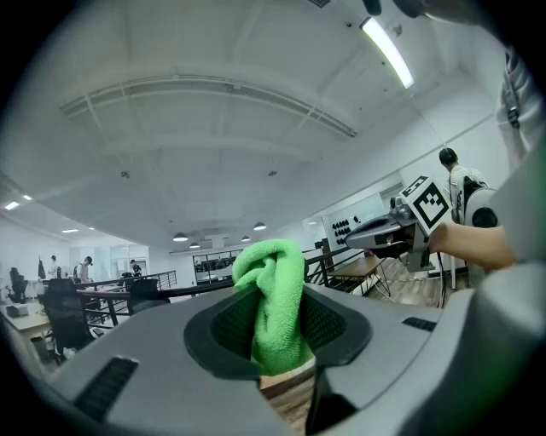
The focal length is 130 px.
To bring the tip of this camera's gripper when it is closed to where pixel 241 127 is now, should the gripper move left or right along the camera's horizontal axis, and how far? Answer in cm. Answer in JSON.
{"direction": "left", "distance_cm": 68.1}

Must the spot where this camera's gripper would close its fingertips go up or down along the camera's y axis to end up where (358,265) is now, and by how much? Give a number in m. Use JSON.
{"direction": "down", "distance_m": 0.677}

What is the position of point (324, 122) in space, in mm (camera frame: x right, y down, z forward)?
(1000, -1951, 2136)

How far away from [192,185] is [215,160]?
126.6 centimetres

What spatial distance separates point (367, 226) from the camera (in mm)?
233

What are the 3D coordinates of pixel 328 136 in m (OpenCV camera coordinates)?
(1.337, -2.042, 2.735)

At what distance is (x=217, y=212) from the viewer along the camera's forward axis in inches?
213.74

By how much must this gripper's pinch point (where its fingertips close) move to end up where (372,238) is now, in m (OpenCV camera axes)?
(0.161, -0.020, 0.081)

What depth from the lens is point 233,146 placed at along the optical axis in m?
2.59

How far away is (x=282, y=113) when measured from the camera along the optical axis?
2053 millimetres

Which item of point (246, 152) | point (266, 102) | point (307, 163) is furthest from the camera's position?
point (307, 163)

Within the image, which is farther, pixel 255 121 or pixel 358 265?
pixel 255 121

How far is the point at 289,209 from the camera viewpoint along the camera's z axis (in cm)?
492.2

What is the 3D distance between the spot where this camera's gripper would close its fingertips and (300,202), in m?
4.39

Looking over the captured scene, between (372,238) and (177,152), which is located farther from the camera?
(177,152)

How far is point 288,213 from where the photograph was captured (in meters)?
5.00

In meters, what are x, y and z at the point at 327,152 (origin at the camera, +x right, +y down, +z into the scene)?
(1.468, -1.859, 3.239)

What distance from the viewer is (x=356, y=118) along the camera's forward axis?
2023mm

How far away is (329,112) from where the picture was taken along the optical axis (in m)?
1.88

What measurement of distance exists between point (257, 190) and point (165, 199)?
326.1 centimetres

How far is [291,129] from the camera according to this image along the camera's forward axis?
2.45 m

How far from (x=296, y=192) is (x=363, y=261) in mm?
3171

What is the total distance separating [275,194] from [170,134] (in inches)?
157.27

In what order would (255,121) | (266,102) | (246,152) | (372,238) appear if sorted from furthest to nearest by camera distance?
1. (246,152)
2. (255,121)
3. (266,102)
4. (372,238)

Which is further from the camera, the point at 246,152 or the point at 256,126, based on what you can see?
the point at 246,152

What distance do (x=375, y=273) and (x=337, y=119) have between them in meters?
3.33

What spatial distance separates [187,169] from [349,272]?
13.285 feet
